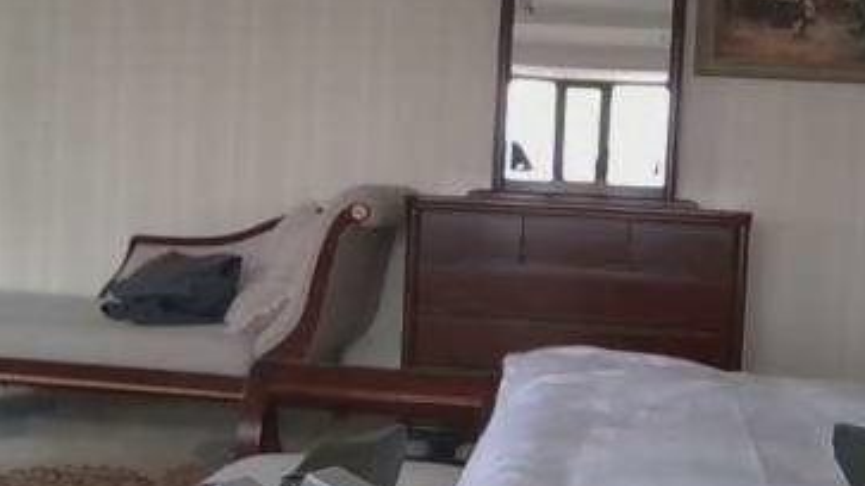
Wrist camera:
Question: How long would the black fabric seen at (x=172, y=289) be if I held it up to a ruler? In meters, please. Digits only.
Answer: 0.44

